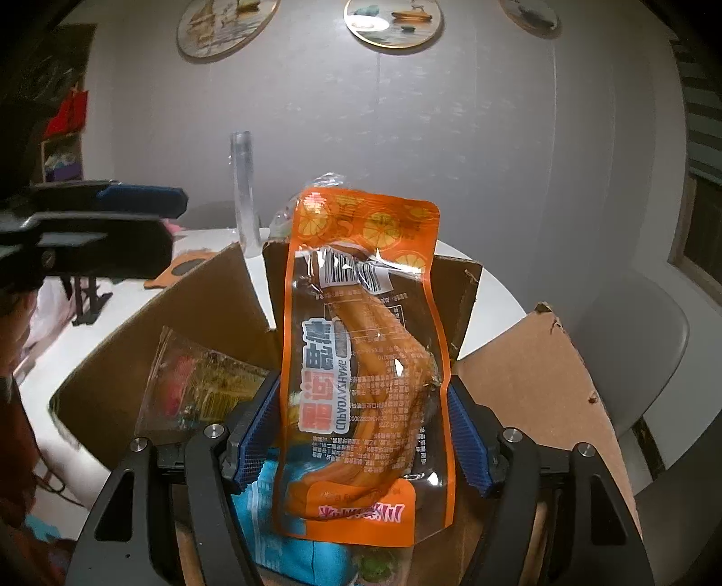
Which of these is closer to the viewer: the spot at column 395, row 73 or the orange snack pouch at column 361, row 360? The orange snack pouch at column 361, row 360
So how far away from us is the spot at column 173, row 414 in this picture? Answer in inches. 4.1 in
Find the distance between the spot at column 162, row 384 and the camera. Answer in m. 0.101 m
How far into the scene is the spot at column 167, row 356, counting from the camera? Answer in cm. 10.6 cm
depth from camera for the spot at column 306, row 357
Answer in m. 0.111 m
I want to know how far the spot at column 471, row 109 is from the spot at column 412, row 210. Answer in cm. 114.6 cm
